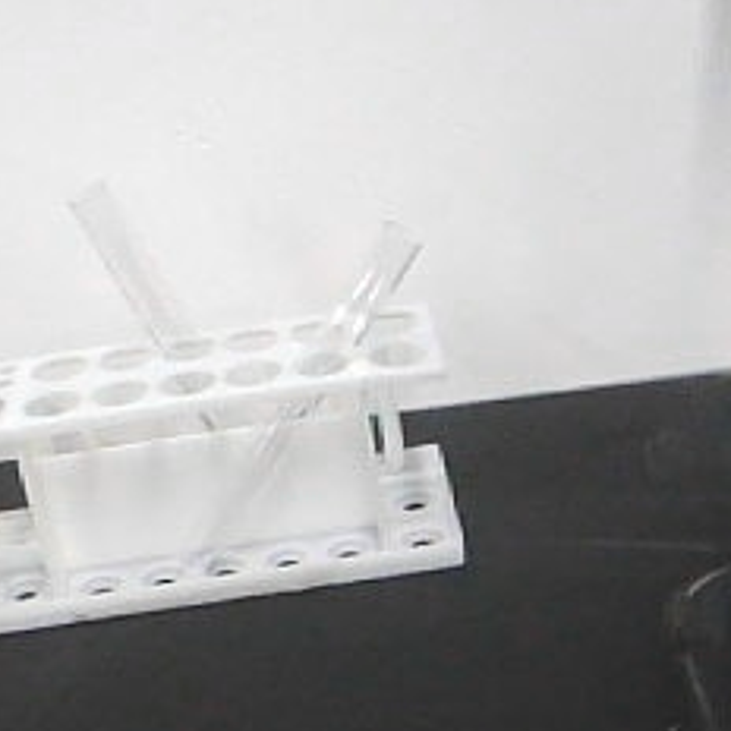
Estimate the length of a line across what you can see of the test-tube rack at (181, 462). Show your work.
Actual span ≈ 11.1 cm
Endpoints: (165, 348), (201, 604)
Span in the image = √((201 − 165)² + (604 − 348)²) = 259 px
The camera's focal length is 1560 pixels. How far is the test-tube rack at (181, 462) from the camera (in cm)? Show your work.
Depth = focal length × actual span ÷ span in the image = 1560 × 11.1 ÷ 259 = 66.9 cm
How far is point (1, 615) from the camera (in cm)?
67.4
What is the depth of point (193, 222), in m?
0.756
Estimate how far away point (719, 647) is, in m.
0.600
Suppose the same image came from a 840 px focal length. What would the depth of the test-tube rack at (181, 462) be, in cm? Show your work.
Depth = focal length × actual span ÷ span in the image = 840 × 11.1 ÷ 259 = 36.0 cm
